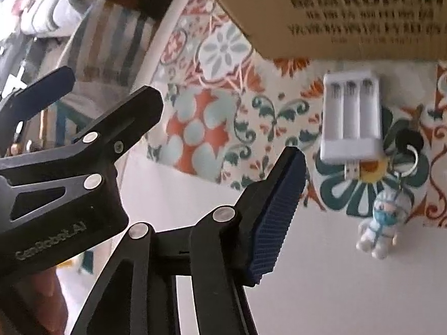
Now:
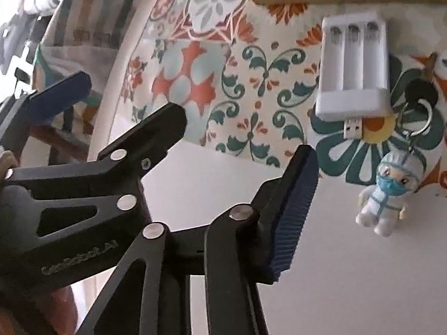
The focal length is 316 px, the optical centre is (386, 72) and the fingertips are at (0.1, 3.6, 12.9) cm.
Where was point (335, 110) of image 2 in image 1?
[337, 155]
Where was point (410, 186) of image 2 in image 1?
[401, 218]
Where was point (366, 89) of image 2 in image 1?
[362, 137]
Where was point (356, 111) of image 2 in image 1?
[355, 156]
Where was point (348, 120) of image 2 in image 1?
[347, 164]
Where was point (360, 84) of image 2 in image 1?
[357, 133]
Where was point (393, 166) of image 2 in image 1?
[386, 202]
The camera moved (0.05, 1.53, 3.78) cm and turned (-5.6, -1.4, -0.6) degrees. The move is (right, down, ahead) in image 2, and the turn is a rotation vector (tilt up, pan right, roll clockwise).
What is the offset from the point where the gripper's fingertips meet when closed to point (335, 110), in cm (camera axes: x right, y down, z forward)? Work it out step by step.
Match in image 1: (337, 155)
Lens distortion: too large to triangulate
Estimated depth: about 19.5 cm
Right of the camera = (x - centre x) * depth / focal length = (335 - 386) * 19.5 / 316 = -3.1 cm
Down from the camera = (y - centre y) * depth / focal length = (110 - 72) * 19.5 / 316 = 2.3 cm
Offset = (right, down, depth) - fingertips = (-3.1, 2.3, 19.5) - (0.1, 3.6, 12.9) = (-3.2, -1.3, 6.6) cm
Between the fingers? no
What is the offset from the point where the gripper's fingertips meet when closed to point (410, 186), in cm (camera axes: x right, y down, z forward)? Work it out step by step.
Match in image 1: (401, 218)
Lens distortion: too large to triangulate
Estimated depth: about 16.8 cm
Right of the camera: about 1.4 cm
Down from the camera: about 6.4 cm
Offset = (right, down, depth) - fingertips = (1.4, 6.4, 16.8) - (0.1, 3.6, 12.9) = (1.3, 2.8, 3.9) cm
Between the fingers? no
